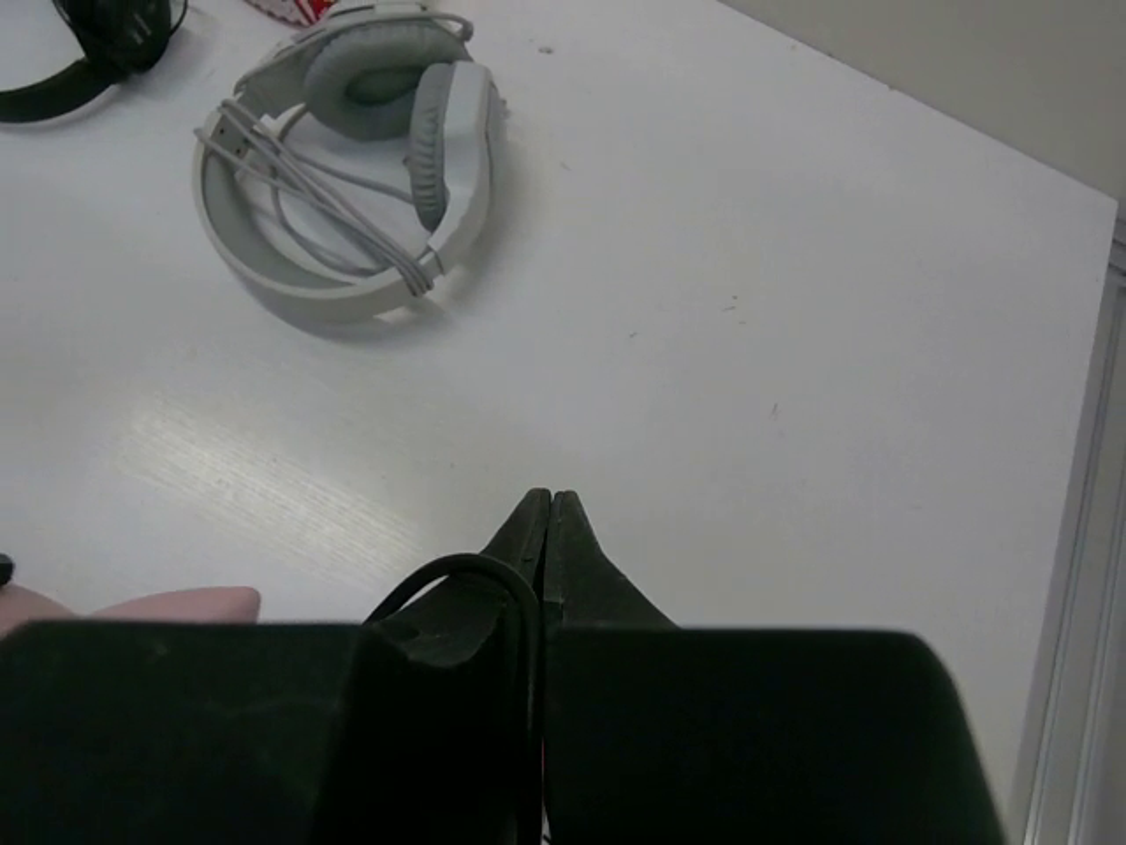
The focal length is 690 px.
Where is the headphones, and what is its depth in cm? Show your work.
Position in the image: (380, 71)
Edge pixels: (239, 275), (469, 57)
Size in the image = √((469 − 239)² + (275 − 57)²) = 317 px
Actual size ≈ 20.4 cm
Distance from the camera = focal length × actual size / size in the image = 690 × 20.4 / 317 = 44.4 cm
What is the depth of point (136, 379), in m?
0.436
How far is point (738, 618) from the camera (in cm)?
44.9
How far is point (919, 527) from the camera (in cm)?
49.2
